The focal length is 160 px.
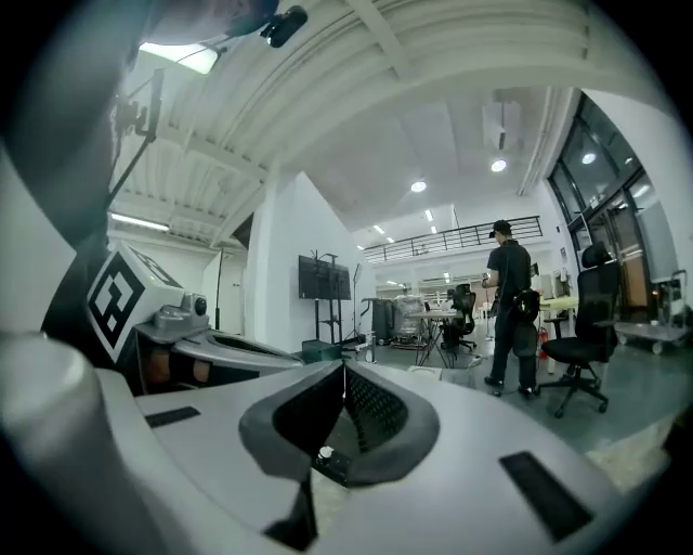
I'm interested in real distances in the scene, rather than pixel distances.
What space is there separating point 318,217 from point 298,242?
0.840m

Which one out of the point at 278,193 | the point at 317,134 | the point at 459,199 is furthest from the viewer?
the point at 459,199

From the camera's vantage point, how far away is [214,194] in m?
1.897

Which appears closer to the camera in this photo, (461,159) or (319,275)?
(319,275)

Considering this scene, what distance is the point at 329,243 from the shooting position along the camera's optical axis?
3.184 m

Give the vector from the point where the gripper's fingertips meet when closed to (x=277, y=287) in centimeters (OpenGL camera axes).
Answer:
(-57.6, -2.5, -121.6)

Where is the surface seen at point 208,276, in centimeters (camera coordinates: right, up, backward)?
(-166.0, 2.0, -162.4)

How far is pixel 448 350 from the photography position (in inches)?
94.98

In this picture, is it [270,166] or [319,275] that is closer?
[270,166]

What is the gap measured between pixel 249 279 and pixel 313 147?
66.67 inches

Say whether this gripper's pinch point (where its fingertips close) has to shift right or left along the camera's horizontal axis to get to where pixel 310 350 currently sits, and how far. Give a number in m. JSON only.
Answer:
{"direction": "left", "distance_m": 0.208}

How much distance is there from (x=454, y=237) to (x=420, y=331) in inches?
169.85

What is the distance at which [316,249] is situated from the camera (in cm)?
280.1

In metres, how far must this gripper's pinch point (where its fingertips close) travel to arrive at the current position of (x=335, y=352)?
0.860

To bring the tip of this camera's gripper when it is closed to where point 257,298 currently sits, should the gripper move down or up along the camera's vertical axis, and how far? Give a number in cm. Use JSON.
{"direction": "down", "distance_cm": 11.7}

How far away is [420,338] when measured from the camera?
8.926ft

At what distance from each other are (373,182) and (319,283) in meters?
4.443

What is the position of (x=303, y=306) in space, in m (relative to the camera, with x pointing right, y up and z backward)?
(-0.643, -0.413, -2.385)

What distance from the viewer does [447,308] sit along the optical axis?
2.552 meters

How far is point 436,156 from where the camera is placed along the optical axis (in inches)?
154.78

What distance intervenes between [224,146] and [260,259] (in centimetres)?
136.7

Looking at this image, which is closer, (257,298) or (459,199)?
(257,298)

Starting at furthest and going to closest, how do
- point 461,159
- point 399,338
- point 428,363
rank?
1. point 461,159
2. point 399,338
3. point 428,363

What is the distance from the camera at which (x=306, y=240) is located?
104.00 inches

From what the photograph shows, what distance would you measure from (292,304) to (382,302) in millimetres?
1832

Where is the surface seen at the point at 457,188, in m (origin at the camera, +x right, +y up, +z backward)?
(3.965, 3.246, -4.774)

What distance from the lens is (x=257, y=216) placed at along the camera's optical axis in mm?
2047
